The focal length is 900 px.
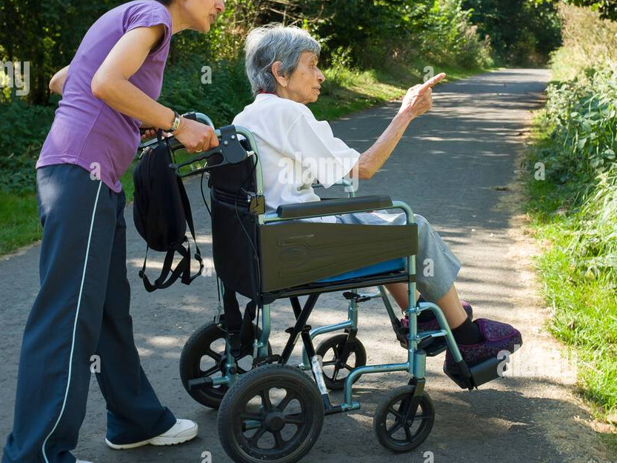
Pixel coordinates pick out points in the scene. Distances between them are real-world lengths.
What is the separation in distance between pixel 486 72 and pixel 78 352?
121ft

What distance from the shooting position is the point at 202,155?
334 cm

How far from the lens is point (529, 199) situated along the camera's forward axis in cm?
888

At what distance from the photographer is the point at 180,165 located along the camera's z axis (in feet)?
11.4

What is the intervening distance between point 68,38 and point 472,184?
5.59 metres

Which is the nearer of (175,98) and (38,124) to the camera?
(38,124)

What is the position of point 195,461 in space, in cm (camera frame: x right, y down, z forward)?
(-46, 94, 372)

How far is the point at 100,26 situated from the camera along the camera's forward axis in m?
3.30

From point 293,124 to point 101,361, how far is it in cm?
125

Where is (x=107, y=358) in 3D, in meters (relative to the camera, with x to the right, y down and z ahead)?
(-0.82, 0.52, 3.68)

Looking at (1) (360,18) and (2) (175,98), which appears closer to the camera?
(2) (175,98)

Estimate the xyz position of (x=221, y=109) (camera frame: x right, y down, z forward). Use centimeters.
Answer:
(-135, -191, 1395)

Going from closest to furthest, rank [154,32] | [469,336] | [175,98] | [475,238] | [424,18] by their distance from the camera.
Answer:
[154,32]
[469,336]
[475,238]
[175,98]
[424,18]

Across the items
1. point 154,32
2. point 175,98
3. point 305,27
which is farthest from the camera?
point 305,27

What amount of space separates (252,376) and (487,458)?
105 cm

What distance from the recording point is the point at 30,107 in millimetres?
11048

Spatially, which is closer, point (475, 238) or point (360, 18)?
point (475, 238)

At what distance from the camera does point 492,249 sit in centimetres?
720

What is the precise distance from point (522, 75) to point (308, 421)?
3533 centimetres

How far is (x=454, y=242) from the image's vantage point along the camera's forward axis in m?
7.49

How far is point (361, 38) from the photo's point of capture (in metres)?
21.8

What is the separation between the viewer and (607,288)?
559cm

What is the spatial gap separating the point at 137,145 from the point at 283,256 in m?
0.72
